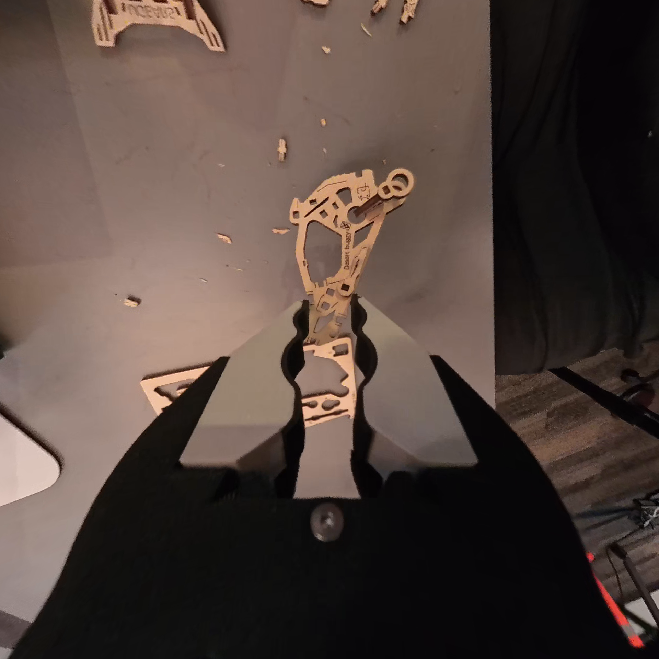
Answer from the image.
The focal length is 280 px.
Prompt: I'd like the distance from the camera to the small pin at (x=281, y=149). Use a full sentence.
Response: The small pin at (x=281, y=149) lies at roughly 16.3 cm from the camera.

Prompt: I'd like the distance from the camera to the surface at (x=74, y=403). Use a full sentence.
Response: The surface at (x=74, y=403) lies at roughly 21.0 cm from the camera.

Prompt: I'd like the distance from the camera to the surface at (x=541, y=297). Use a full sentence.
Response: The surface at (x=541, y=297) lies at roughly 26.8 cm from the camera.

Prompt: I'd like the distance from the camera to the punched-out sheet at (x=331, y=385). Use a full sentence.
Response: The punched-out sheet at (x=331, y=385) lies at roughly 25.1 cm from the camera.

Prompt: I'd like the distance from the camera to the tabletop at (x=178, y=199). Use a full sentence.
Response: The tabletop at (x=178, y=199) lies at roughly 16.7 cm from the camera.

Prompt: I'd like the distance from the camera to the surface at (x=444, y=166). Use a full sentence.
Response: The surface at (x=444, y=166) lies at roughly 19.0 cm from the camera.

